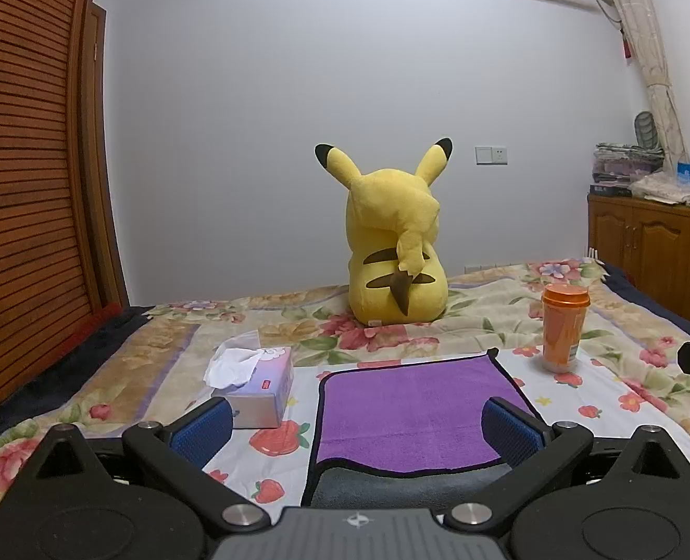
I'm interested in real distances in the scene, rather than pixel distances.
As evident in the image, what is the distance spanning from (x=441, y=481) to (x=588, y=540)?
1.126ft

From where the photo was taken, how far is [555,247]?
6.242ft

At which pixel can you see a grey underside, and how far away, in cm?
(398, 489), 33.1 cm

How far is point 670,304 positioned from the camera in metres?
1.227

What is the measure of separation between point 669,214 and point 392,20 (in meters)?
1.562

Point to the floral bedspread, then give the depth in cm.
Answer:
(631, 367), 54.0 cm

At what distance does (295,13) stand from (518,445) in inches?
81.02

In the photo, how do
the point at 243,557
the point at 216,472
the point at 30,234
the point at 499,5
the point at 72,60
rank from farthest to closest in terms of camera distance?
1. the point at 499,5
2. the point at 72,60
3. the point at 30,234
4. the point at 216,472
5. the point at 243,557

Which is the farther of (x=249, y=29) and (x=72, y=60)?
(x=249, y=29)

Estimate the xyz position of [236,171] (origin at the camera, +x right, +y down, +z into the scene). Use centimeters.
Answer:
(-52.2, -52.8, 177.7)

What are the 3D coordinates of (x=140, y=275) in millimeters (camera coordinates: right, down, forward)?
(-1099, -44, 1881)

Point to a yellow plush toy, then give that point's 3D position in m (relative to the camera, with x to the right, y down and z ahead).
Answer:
[393,263], at (0.108, -0.038, 0.853)

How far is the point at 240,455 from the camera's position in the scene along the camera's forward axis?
431 mm

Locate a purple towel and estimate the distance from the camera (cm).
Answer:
(411, 411), 49.8 cm

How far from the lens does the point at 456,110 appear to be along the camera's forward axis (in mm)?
1734

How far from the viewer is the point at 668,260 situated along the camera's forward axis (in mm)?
1223

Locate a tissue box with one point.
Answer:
(254, 390)

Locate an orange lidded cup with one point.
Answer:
[563,328]

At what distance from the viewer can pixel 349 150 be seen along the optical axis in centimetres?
177.7

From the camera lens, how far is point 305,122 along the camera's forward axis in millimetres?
1737

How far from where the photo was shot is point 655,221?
1.281 m

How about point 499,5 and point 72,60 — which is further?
point 499,5

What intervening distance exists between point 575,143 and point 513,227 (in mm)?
625
